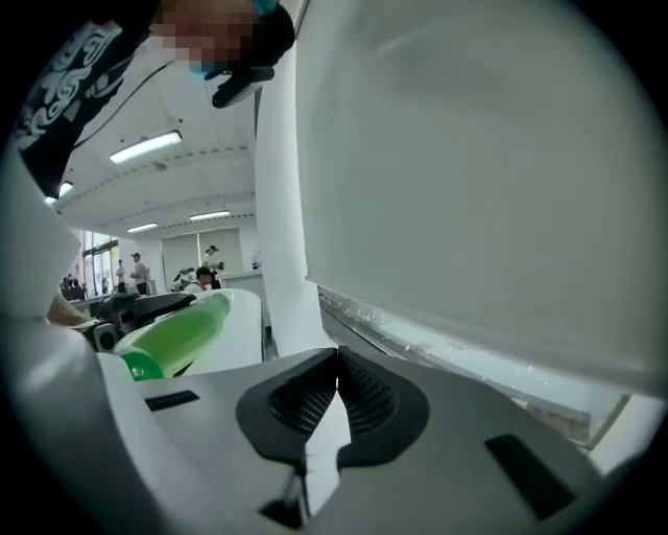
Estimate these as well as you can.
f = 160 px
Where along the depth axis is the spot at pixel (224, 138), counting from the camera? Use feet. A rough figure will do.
6 feet from the camera.
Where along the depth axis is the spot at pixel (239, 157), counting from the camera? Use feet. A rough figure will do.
8 feet from the camera.
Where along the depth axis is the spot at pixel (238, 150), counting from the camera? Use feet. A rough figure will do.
8 feet from the camera.
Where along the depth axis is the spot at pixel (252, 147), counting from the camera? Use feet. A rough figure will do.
7 feet from the camera.
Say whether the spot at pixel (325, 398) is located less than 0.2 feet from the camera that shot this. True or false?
false
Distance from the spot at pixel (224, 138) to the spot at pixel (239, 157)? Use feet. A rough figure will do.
~2 feet
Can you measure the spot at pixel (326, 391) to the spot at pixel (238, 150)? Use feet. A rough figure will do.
I get 12 feet.
